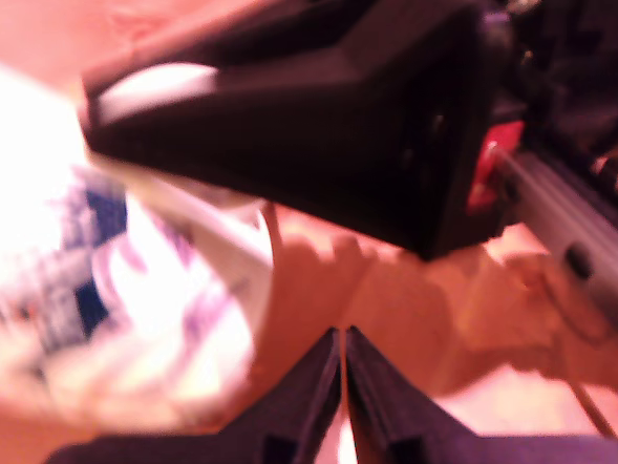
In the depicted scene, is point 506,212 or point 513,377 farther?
point 513,377

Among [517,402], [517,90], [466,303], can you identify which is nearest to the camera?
[517,90]

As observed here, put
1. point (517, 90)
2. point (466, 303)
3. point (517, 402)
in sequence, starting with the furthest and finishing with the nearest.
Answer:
point (466, 303) > point (517, 402) > point (517, 90)

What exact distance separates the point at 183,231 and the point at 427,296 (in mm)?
147

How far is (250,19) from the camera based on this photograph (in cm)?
12.2

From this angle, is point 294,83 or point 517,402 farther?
point 517,402

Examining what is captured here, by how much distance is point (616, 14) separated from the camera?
0.112 meters

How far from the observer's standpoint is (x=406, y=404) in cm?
8.7

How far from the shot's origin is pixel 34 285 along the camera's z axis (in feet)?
0.315

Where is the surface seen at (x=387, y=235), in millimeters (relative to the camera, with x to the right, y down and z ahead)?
(20, 1, 120)

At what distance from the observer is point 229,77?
0.105 m

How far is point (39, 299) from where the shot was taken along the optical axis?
0.097 metres

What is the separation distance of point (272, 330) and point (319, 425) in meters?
0.112

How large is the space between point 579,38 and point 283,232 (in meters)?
0.151

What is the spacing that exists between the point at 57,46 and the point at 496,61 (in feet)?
0.875

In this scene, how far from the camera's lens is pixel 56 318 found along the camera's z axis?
10.0 centimetres

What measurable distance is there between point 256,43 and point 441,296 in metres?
0.157

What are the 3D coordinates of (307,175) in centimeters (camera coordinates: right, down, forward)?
(0.0, -1.4, 11.6)

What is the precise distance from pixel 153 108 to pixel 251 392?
0.398 ft

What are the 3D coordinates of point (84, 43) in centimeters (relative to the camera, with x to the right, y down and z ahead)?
(-12.8, -10.8, 28.1)

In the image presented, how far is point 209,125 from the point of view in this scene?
10.5cm

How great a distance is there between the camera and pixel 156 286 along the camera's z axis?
0.110 meters

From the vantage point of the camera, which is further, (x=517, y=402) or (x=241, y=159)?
(x=517, y=402)
